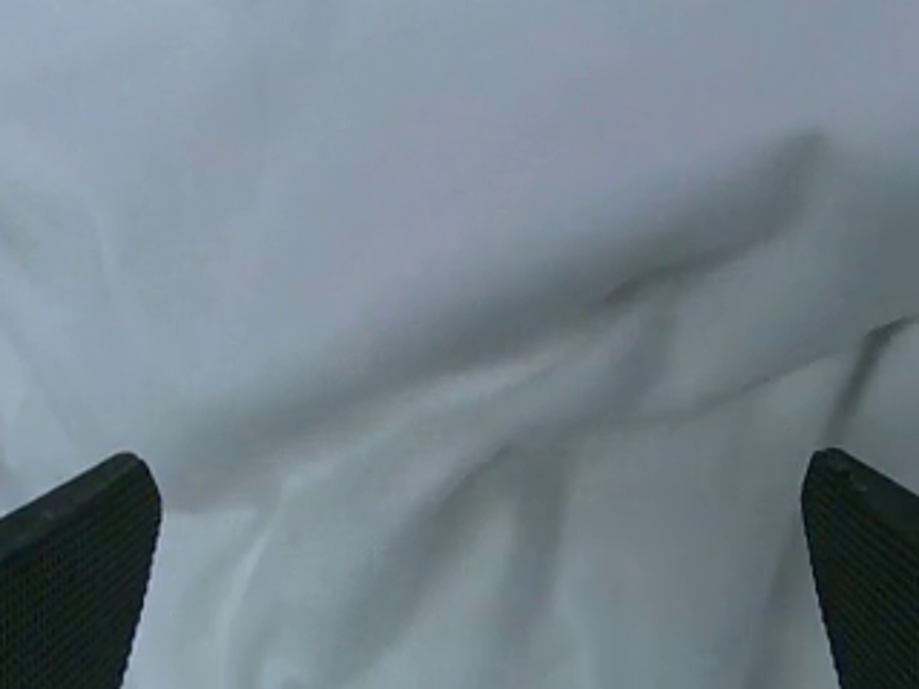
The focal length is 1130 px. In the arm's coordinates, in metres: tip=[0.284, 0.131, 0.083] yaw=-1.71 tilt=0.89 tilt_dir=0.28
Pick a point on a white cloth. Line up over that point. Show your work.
White cloth: at (469, 96)
Going straight down, the gripper lands at: (650, 407)
Gap right in the image: about -0.030 m
Gap up in the image: about 0.058 m
Image right, in the arm's axes = (cos(yaw), sin(yaw)) = (cos(-1.71), sin(-1.71)) = (-0.139, -0.990)
Image up, in the arm's axes = (-sin(yaw), cos(yaw)) = (0.990, -0.139)
Move = gap right * image right + gap up * image up = -0.030 * (-0.139, -0.990) + 0.058 * (0.990, -0.139) = (0.062, 0.022) m
Goal = tip + move = (0.284, 0.131) + (0.062, 0.022) = (0.346, 0.153) m
Distance to move = sqrt(0.062^2 + 0.022^2) = 0.066 m
Lined up already (within 0.02 m)? 0.066 >= 0.02, so no
